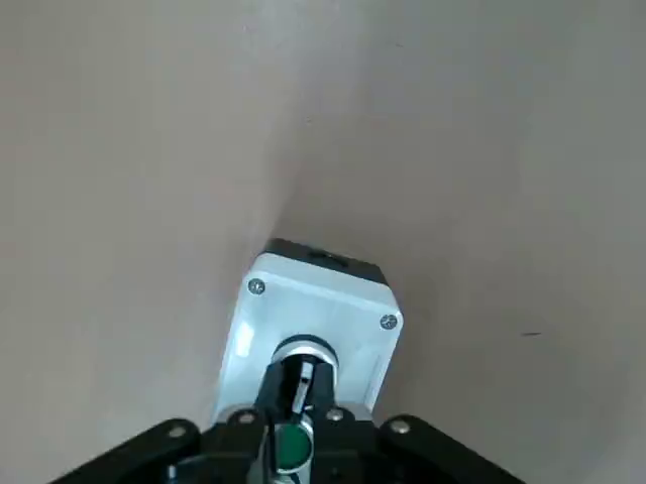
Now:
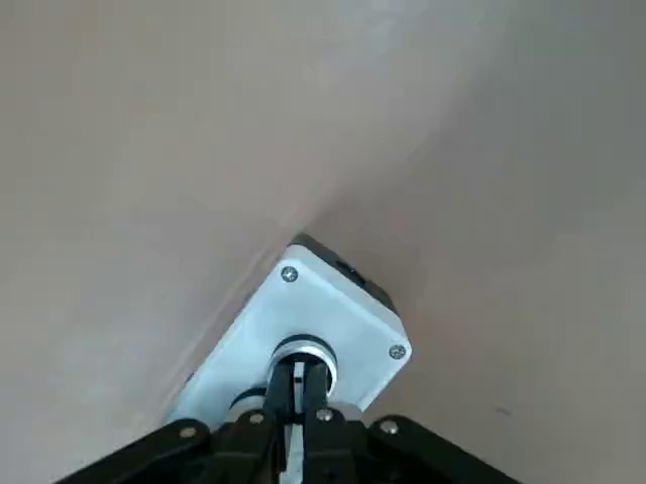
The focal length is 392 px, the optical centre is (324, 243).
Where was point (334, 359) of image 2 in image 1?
[329, 349]
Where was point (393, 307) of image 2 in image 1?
[381, 277]
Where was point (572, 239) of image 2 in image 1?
[530, 138]
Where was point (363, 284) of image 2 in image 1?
[345, 267]
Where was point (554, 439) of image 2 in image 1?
[592, 334]
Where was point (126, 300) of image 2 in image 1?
[141, 365]
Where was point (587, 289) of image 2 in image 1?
[566, 180]
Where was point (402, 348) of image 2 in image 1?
[393, 317]
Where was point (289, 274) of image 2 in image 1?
[257, 286]
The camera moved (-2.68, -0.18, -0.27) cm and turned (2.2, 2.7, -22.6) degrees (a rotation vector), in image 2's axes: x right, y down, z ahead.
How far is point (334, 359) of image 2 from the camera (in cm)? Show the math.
Same point in image 1: (329, 349)
Lens distortion: small
With the camera's turn undone = (329, 349) rotated by (-2.2, -2.7, 22.6) degrees = (266, 355)
Disparity in x = 266 - 334 = -68 px
Pixels from centre = 266 - 324 = -58 px
Depth = (focal length * move right - pixels from centre * move ahead) / disparity = (392 * (-2.68) - (-58) * (-0.27)) / (-68) = (-1050.56 - 15.66) / (-68) = -1066.22 / (-68) = 15.7 cm
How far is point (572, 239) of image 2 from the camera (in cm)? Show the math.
Same point in image 1: (530, 138)
Lens distortion: small
With the camera's turn undone = (530, 138) rotated by (-2.2, -2.7, 22.6) degrees = (527, 237)
Disparity in x = 527 - 572 = -45 px
Pixels from centre = 527 - 324 = 203 px
Depth = (focal length * move right - pixels from centre * move ahead) / disparity = (392 * (-2.68) - 203 * (-0.27)) / (-45) = (-1050.56 - (-54.81)) / (-45) = -995.75 / (-45) = 22.1 cm
